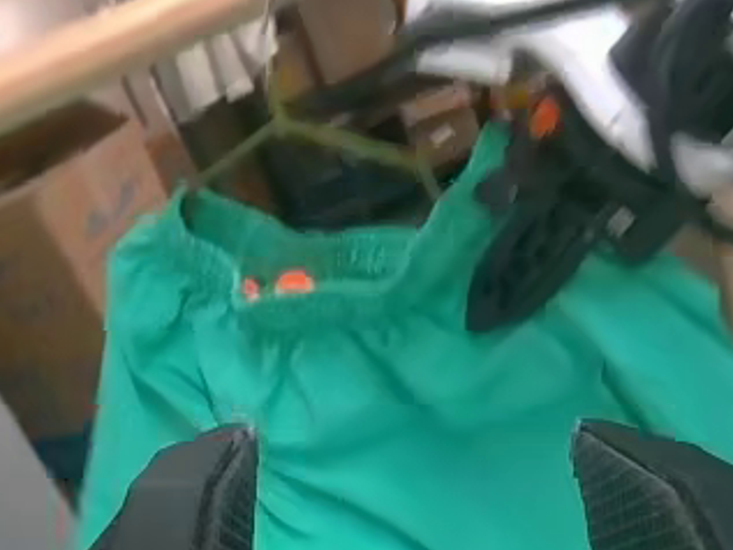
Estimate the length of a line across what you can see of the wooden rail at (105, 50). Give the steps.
True size ≈ 2.2 cm
Edge pixels: (91, 17), (117, 76)
Size in the image = √((117 − 91)² + (76 − 17)²) = 64 px
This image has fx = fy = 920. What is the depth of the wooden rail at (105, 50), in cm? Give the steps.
Distance from the camera = focal length × true size / size in the image = 920 × 2.2 / 64 = 31.6 cm
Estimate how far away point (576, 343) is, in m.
0.370
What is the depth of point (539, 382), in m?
0.377
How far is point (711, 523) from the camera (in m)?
0.073
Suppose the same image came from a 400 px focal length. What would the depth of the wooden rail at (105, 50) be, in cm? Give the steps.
Distance from the camera = focal length × true size / size in the image = 400 × 2.2 / 64 = 13.8 cm
